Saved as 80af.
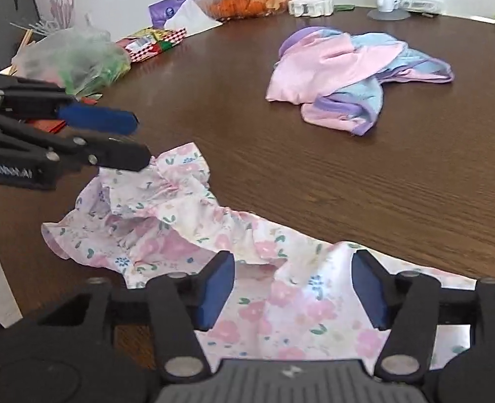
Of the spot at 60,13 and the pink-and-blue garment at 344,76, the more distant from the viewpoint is the spot at 60,13.
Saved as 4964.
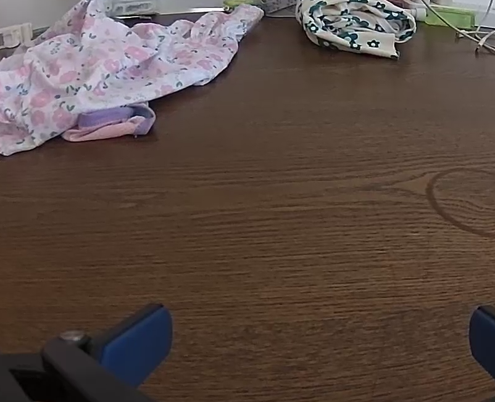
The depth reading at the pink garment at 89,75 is 15 in.
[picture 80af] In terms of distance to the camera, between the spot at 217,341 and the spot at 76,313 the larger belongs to the spot at 217,341.
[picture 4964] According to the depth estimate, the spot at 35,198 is 11 in from the camera.
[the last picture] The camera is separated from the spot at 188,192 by 11 in.
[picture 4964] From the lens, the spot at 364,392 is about 7 in away.
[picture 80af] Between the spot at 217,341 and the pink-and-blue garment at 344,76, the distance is 12 in.
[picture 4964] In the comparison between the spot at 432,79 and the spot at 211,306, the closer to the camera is the spot at 211,306.
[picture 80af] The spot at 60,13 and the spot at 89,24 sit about 20 in from each other.
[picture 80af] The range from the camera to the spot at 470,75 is 15 in.
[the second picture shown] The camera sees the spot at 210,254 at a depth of 9 in.
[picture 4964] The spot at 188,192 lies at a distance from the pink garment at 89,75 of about 6 in.
